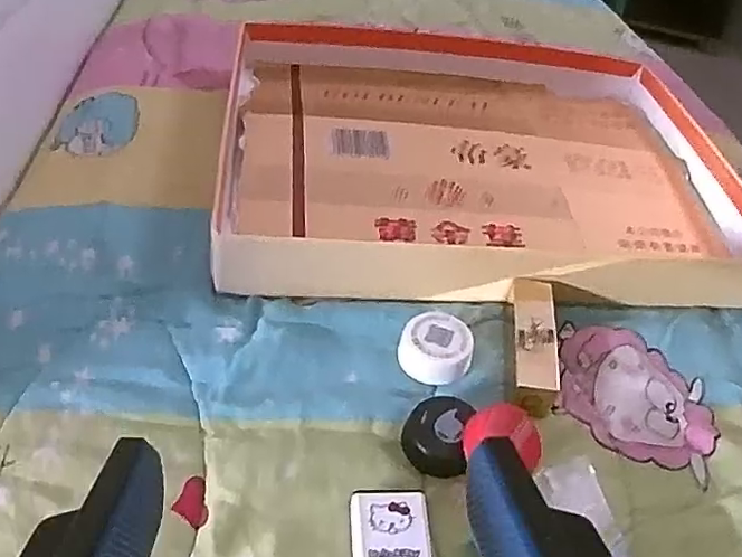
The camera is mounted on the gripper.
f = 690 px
### In OpenGL-style texture coordinates with v = 0 at the bottom of the image, which has the smaller v, the black cap near <435, 434> or the white cap near <437, 347>?
the black cap

### Suppose a camera move to centre the gold box near <533, 343> is too small. Which side of centre will the gold box near <533, 343> still be on, left or right?
right

